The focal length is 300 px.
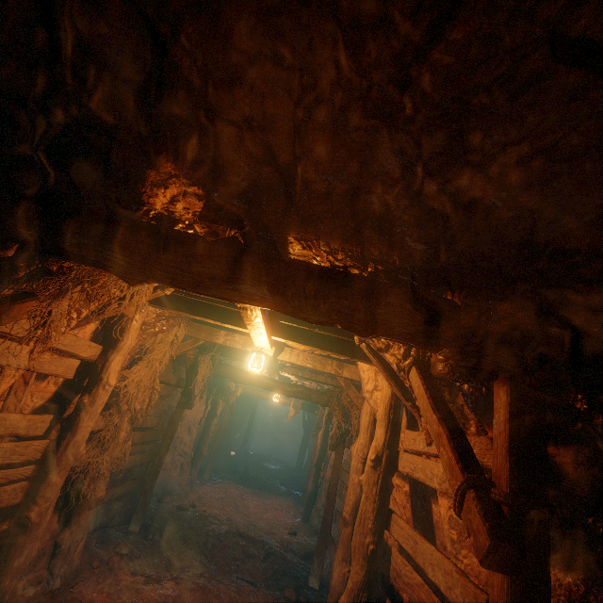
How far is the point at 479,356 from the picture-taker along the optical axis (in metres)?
1.72

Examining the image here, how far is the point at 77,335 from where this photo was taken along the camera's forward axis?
417 cm

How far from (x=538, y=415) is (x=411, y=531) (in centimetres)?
224

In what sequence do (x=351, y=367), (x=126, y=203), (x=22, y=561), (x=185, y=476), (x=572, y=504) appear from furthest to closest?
(x=185, y=476)
(x=351, y=367)
(x=22, y=561)
(x=126, y=203)
(x=572, y=504)

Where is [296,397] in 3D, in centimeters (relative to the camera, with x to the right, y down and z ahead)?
(-14, 256, 809)

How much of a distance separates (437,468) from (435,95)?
3.11 m

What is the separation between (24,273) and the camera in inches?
104

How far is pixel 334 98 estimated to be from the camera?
144 cm

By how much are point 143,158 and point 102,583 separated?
20.7ft

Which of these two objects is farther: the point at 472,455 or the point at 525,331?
the point at 472,455

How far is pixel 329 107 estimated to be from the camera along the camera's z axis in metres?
1.49

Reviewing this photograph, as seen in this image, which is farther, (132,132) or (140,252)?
(132,132)

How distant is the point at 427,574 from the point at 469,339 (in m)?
2.45

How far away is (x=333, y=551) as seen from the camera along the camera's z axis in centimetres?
596

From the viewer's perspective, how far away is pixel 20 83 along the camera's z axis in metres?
1.83

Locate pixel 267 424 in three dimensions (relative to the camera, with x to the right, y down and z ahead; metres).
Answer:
(-3.03, 10.83, 26.56)

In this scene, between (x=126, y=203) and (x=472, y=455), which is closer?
(x=472, y=455)

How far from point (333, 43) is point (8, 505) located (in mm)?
5481

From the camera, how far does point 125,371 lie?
513 cm

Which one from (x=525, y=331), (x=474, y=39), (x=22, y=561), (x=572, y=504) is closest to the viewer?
(x=474, y=39)

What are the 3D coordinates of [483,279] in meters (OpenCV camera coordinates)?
(1.30, -0.16, 2.16)

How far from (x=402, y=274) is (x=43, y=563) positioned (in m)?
6.32

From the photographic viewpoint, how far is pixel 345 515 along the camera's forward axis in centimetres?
471
